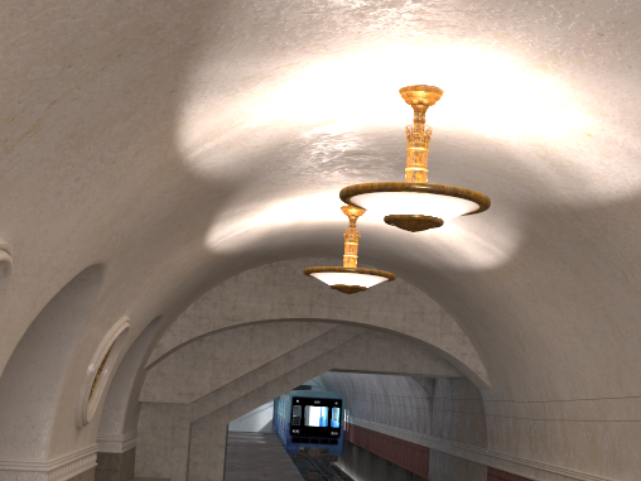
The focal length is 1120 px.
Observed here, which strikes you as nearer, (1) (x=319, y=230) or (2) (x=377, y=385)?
(1) (x=319, y=230)

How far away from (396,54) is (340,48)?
43 centimetres

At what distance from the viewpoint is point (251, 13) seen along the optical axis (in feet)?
18.0

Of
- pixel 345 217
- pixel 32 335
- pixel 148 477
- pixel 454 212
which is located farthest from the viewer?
pixel 148 477

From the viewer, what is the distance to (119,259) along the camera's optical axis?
30.4ft

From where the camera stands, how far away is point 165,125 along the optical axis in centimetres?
668

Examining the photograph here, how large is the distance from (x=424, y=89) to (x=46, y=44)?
3.44 meters

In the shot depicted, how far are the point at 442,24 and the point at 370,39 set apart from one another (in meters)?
0.44

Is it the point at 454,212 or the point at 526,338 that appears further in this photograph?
the point at 526,338

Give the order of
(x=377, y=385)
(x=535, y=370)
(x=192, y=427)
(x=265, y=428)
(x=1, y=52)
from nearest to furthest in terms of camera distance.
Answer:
1. (x=1, y=52)
2. (x=535, y=370)
3. (x=192, y=427)
4. (x=377, y=385)
5. (x=265, y=428)

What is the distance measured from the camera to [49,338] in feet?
32.4

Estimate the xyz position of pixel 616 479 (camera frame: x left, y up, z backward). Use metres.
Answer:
(-3.08, -2.49, -11.39)

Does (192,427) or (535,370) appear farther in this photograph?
(192,427)

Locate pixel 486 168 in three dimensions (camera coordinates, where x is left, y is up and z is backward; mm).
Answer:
(-1391, 602, -9331)

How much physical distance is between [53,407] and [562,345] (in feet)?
18.4

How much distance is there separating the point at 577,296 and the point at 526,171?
2.47 meters

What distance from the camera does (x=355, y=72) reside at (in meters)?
7.05

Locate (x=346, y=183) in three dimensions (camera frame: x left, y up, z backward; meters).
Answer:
(-0.26, 0.55, -10.93)

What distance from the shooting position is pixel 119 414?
1594cm

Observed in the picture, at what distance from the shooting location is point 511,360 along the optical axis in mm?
15018

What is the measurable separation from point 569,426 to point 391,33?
26.0 ft

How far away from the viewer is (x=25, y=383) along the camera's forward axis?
1000cm

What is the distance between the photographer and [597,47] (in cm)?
611
